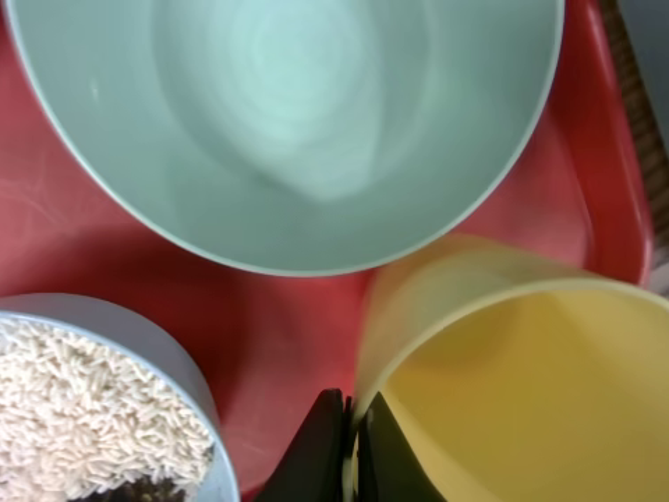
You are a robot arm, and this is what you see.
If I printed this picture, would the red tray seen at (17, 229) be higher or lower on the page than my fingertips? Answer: higher
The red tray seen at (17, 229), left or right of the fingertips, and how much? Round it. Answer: 10 cm to the left
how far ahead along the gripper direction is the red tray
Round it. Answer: 6 cm
